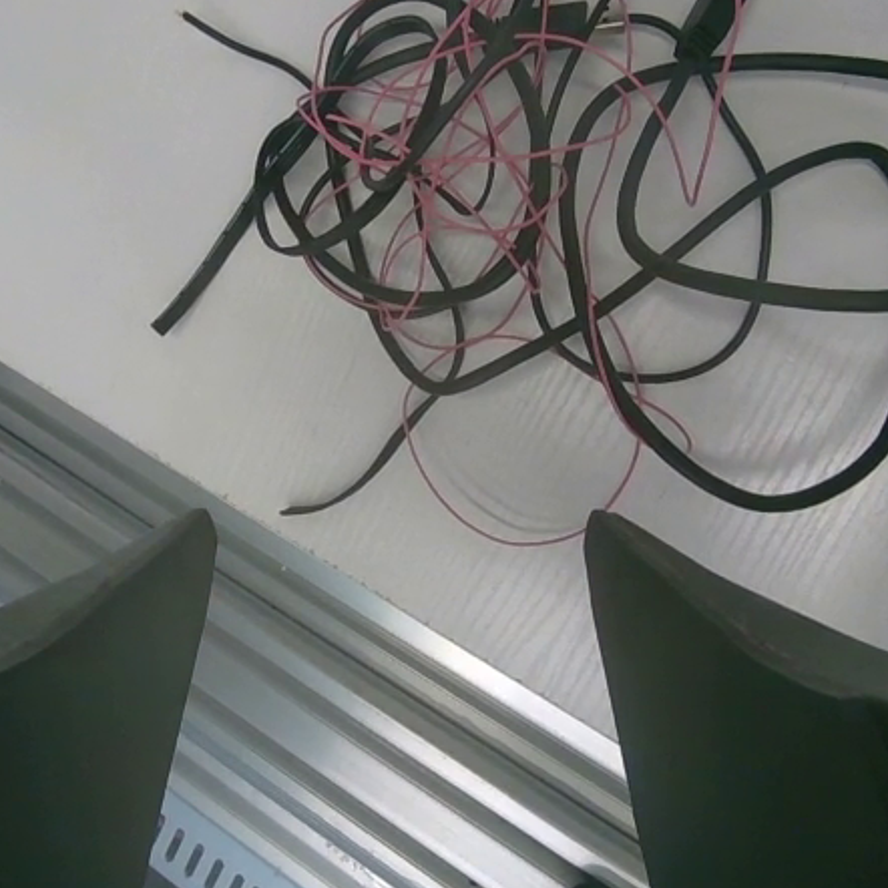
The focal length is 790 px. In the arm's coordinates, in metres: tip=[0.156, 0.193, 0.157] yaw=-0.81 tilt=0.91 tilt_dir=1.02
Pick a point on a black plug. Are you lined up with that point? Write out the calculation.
Black plug: at (708, 25)
Spot straight below the gripper: (523, 483)
Error right in the picture ≈ 0.063 m
Error up in the picture ≈ 0.154 m
Picture right, in the arm's axes = (cos(yaw), sin(yaw)) = (cos(-0.81), sin(-0.81)) = (0.689, -0.724)
Picture up, in the arm's axes = (-sin(yaw), cos(yaw)) = (0.724, 0.689)
Move = error right × picture right + error up × picture up = 0.063 × (0.689, -0.724) + 0.154 × (0.724, 0.689) = (0.155, 0.060) m
Target = tip + move = (0.156, 0.193) + (0.155, 0.060) = (0.311, 0.253) m
Distance to move = √(0.155² + 0.060²) = 0.166 m
Lined up (within 0.02 m)? 0.166 ≥ 0.02, so no
